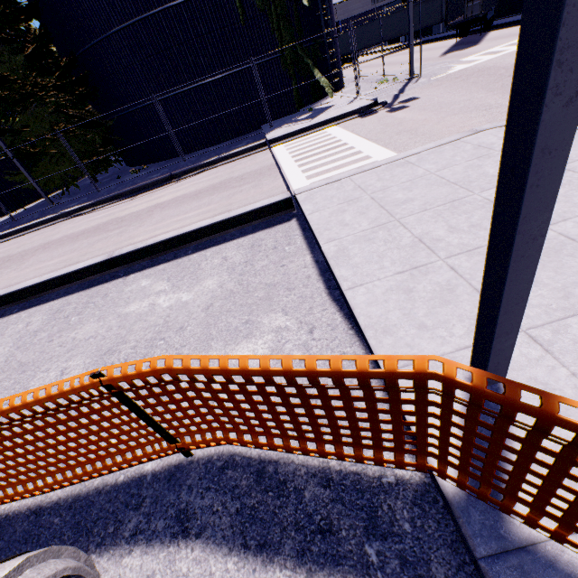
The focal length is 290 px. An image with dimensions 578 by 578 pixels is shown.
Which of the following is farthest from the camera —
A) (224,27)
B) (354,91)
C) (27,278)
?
(354,91)

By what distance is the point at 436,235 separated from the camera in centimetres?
392

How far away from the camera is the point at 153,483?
2.55 meters

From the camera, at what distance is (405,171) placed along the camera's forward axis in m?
5.88

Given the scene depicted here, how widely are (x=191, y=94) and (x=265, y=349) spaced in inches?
681

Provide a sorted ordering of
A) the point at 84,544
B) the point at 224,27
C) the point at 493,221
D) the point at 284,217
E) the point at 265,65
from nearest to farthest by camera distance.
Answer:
the point at 493,221
the point at 84,544
the point at 284,217
the point at 224,27
the point at 265,65

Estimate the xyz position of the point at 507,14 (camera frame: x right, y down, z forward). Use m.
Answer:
(20.53, -25.80, 27.20)

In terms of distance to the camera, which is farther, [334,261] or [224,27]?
[224,27]

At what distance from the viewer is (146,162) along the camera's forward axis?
62.0 ft

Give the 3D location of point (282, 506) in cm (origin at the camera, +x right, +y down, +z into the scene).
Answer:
(-5, 161, 214)

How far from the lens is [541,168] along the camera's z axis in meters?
1.25

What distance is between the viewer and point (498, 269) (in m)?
1.63

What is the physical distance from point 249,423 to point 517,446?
1.83 m

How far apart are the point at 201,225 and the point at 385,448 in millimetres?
6071

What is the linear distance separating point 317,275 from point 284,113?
16138 millimetres

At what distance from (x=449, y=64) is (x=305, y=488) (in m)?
21.6

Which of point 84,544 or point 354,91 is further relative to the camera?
point 354,91

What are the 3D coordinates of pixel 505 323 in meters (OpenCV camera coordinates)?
(1.37, 0.22, 1.83)

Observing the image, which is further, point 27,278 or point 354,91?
point 354,91

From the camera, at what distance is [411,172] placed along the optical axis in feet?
18.9

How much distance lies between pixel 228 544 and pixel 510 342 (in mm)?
2414

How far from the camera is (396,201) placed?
4.98 metres

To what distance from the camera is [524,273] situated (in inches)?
62.9
